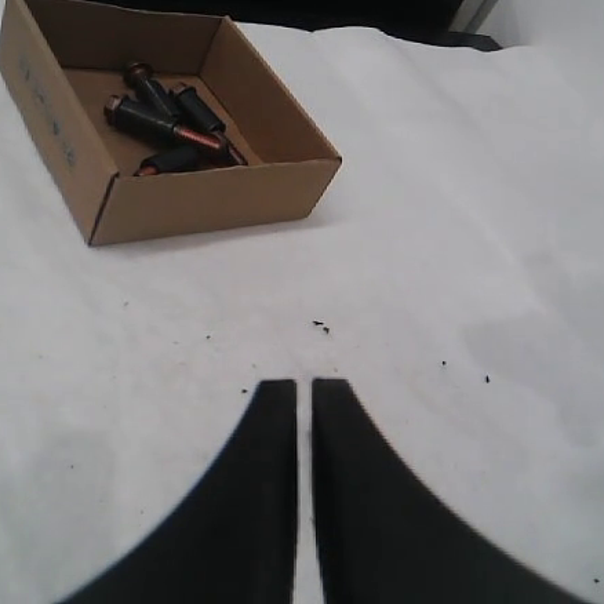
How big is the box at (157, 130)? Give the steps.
Real size ≈ 18.0 cm
Endpoints: (20, 113), (338, 154)
Size in pixels = √((338 - 20)² + (154 - 113)²) = 321 px
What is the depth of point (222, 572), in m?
0.064
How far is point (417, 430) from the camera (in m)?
0.352
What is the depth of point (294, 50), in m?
0.597
